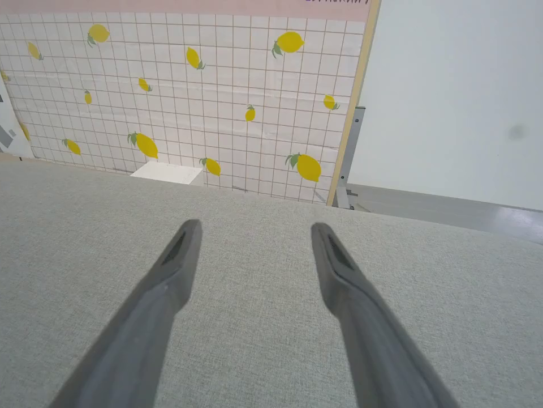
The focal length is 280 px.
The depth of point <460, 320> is 278 mm.
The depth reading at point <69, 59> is 847 mm.
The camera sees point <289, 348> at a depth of 232 mm.
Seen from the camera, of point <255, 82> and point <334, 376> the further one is point <255, 82>.
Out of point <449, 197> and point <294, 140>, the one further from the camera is point <449, 197>.
